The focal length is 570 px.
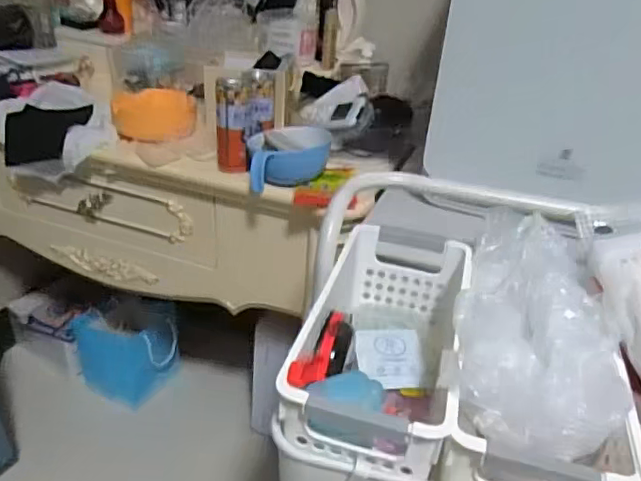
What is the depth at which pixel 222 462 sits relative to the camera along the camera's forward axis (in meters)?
1.420

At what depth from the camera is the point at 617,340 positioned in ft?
1.494

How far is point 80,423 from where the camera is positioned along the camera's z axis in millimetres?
1316

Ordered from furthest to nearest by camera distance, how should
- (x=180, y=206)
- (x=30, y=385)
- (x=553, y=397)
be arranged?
(x=30, y=385) → (x=180, y=206) → (x=553, y=397)

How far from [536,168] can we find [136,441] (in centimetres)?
113.1

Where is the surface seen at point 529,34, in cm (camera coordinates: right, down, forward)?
(23.8, -23.4, 65.3)

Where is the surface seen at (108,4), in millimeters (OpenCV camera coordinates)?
(-434, -482, 1175)

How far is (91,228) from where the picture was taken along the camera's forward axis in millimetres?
1021

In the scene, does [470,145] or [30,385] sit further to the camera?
[30,385]

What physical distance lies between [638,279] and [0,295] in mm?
1386

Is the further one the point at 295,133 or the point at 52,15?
the point at 52,15

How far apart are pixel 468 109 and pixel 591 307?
0.314 meters

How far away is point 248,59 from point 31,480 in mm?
933

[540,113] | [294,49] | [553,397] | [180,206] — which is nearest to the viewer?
[553,397]

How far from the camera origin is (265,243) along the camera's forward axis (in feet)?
2.931

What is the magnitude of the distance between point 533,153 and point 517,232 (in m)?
0.164

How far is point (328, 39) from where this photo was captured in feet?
3.385

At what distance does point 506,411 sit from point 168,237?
69.7cm

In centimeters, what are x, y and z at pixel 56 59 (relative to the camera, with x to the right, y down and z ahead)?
(-52.4, -35.9, 113.8)

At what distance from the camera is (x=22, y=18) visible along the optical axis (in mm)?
1167

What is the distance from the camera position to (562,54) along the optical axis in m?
0.649

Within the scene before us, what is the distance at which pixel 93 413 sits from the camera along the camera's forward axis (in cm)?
134.4

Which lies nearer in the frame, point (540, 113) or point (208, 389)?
point (540, 113)
